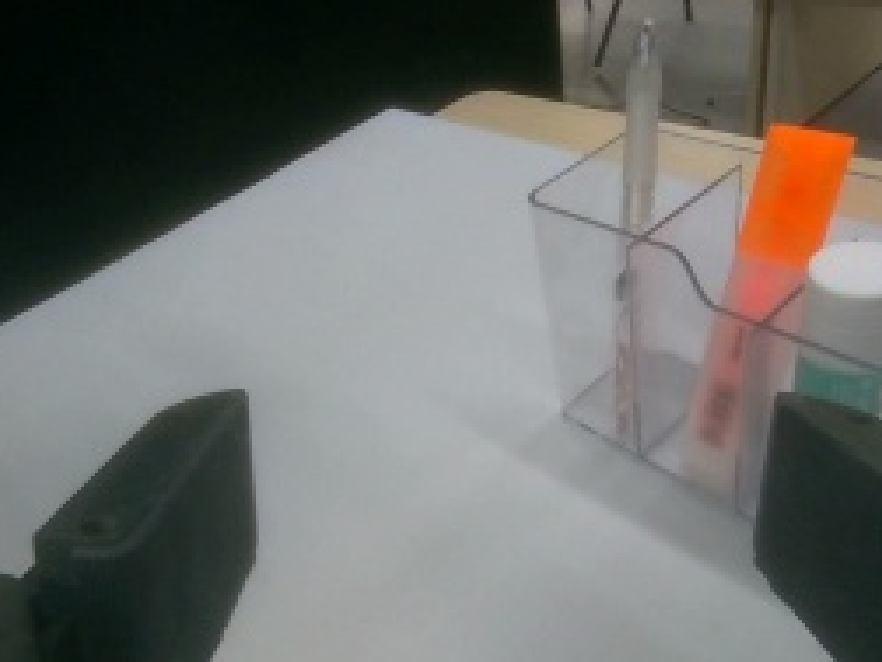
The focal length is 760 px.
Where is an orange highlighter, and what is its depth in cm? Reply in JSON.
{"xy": [806, 155], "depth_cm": 22.3}
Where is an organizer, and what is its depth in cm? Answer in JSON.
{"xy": [635, 320], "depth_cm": 24.6}
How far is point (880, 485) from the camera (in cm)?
7.7
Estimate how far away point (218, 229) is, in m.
0.508
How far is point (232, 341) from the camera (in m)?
0.407
